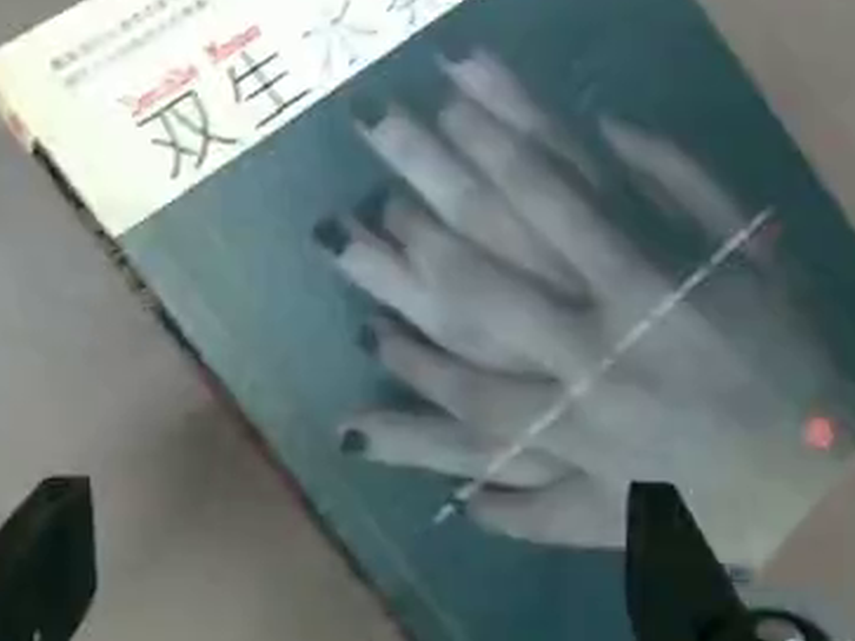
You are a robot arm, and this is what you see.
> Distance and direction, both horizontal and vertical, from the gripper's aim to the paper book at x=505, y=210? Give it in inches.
1.2 to the right, 1.5 up
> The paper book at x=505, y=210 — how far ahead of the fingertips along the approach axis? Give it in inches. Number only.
3.2
